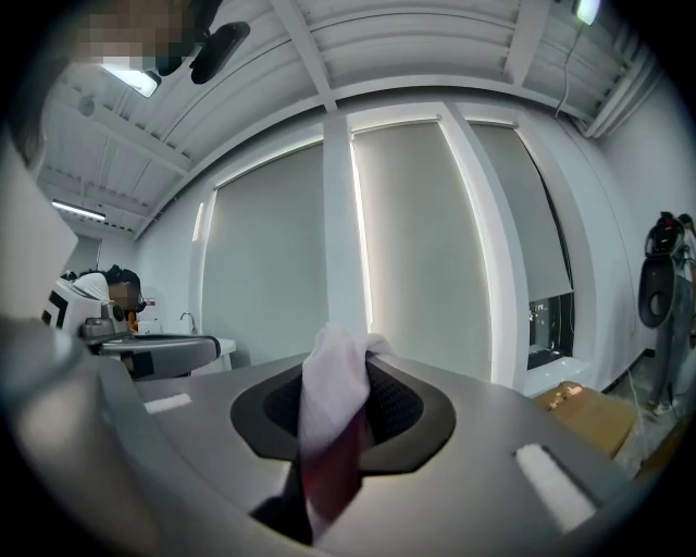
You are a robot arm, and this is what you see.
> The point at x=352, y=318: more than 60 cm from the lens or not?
yes
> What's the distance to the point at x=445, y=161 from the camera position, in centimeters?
96.4 cm
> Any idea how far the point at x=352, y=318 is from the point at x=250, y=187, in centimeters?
152.4 cm
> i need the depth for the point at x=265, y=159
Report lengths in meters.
1.325 m
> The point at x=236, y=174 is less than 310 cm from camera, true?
yes
